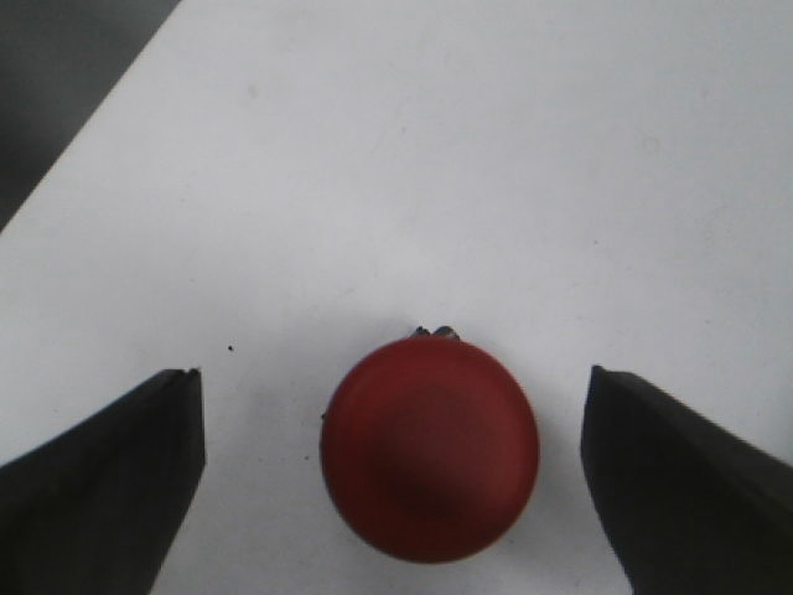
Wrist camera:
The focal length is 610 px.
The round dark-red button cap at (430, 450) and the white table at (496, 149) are 114 millimetres apart.
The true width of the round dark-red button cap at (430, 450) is 38 millimetres.
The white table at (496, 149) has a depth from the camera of 193 millimetres.
